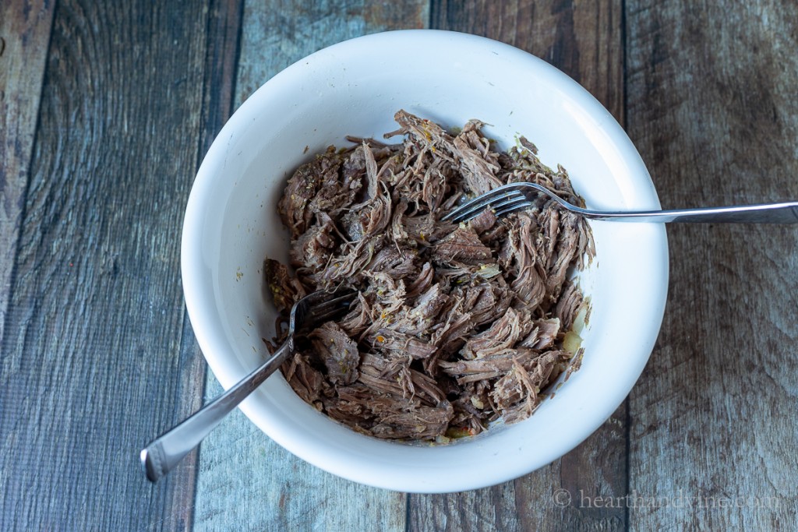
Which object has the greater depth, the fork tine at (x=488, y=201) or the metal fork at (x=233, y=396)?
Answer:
The fork tine
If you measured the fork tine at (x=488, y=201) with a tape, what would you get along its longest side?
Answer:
~56mm
